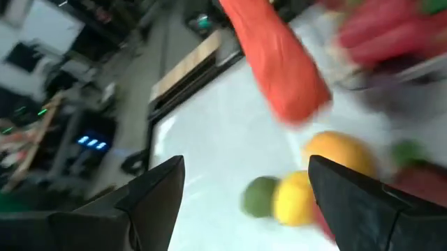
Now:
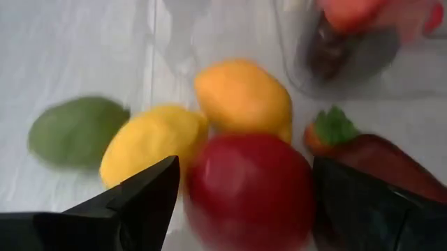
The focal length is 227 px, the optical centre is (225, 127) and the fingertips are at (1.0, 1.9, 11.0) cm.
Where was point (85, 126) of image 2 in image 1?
[261, 194]
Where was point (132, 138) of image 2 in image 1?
[290, 195]
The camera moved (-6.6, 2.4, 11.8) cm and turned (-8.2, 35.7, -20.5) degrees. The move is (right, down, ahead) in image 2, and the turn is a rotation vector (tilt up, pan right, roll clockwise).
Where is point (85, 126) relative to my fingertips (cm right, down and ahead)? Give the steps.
Same point in image 1: (261, 194)
Lens distortion: small, but the parallax is too slight for a reliable depth
Depth ~ 13.0 cm
Right of the camera = (x - centre x) * depth / focal length = (85 - 225) * 13.0 / 227 = -8.0 cm
Down from the camera = (y - centre y) * depth / focal length = (126 - 127) * 13.0 / 227 = -0.1 cm
From the fingertips = (right, down, depth) - fingertips = (-8.0, -0.1, 13.0) - (1.0, 1.9, 11.0) = (-9.0, -2.0, 2.0) cm
Between the fingers? no
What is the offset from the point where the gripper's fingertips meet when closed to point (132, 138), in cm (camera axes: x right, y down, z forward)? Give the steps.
Same point in image 1: (290, 195)
Lens distortion: small
Without the rotation = (290, 195) rotated by (8.2, -35.7, 20.5) degrees = (123, 155)
Shift in y = 155 - 138 = 17 px
Pixels from centre = 155 - 127 = 28 px
Depth = (focal length * move down - pixels from centre * move ahead) / shift = (227 * 2.4 - 28 * 11.8) / 17 = (544.8 - 330.4) / 17 = 214.4 / 17 = 12.6 cm
Right of the camera = (x - centre x) * depth / focal length = (132 - 225) * 12.6 / 227 = -5.2 cm
Down from the camera = (y - centre y) * depth / focal length = (138 - 127) * 12.6 / 227 = 0.6 cm
From the fingertips = (right, down, depth) - fingertips = (-5.2, 0.6, 12.6) - (1.0, 1.9, 11.0) = (-6.2, -1.3, 1.6) cm
Between the fingers? no
